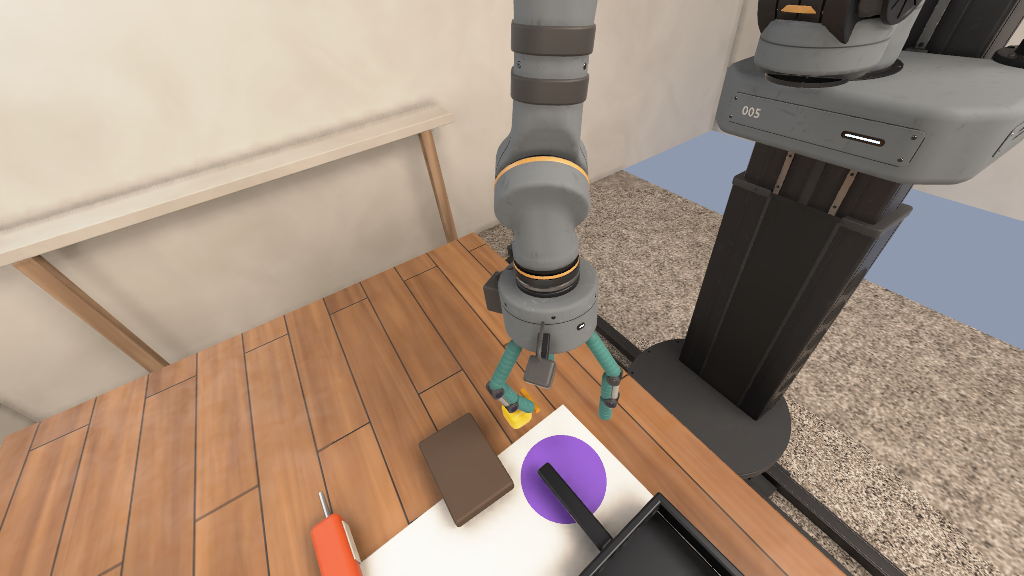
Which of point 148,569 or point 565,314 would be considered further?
point 148,569

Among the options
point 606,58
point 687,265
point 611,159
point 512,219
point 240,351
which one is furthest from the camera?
point 611,159

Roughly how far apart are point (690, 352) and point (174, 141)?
1.868 m

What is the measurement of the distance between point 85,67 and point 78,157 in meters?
0.285

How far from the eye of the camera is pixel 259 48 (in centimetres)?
133.3

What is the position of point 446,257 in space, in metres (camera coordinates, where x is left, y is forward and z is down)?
(0.149, 0.870, -0.069)

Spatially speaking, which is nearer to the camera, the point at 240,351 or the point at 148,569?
the point at 148,569

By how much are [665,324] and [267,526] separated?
4.923ft

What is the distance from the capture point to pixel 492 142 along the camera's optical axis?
6.619 feet

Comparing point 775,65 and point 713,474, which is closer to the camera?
point 775,65

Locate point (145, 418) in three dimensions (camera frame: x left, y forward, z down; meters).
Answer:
(0.606, 0.632, 0.216)

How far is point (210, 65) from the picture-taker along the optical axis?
1.290 metres

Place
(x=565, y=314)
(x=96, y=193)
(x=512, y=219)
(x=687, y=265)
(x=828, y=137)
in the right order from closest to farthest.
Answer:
(x=512, y=219)
(x=565, y=314)
(x=828, y=137)
(x=96, y=193)
(x=687, y=265)

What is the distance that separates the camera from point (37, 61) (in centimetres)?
109.5

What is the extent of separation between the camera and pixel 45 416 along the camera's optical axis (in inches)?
62.26

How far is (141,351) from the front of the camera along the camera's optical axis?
4.810 feet

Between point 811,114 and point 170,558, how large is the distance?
949mm

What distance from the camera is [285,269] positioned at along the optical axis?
178.9cm

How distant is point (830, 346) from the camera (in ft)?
4.800

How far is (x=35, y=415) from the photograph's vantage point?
156.0cm

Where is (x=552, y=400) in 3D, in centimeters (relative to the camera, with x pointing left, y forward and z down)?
(-6.1, 57.7, 17.0)

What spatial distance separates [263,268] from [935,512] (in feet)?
8.170

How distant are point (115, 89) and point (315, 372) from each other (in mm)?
1307
